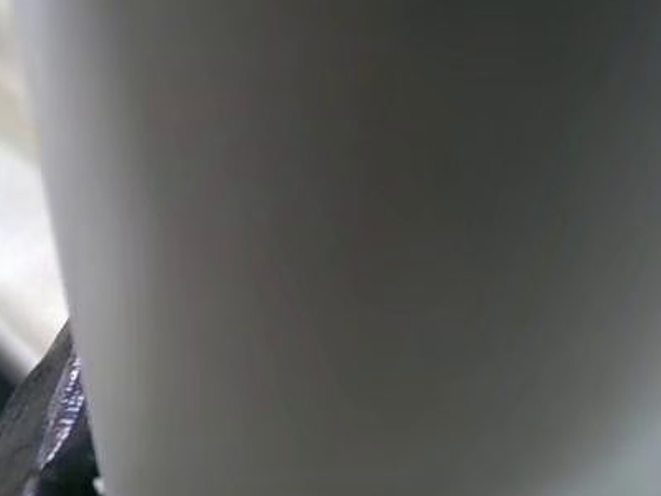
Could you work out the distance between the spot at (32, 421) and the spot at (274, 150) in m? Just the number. 0.038
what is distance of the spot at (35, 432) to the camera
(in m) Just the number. 0.063
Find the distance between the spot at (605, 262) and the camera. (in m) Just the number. 0.055
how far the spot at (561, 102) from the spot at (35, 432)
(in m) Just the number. 0.055
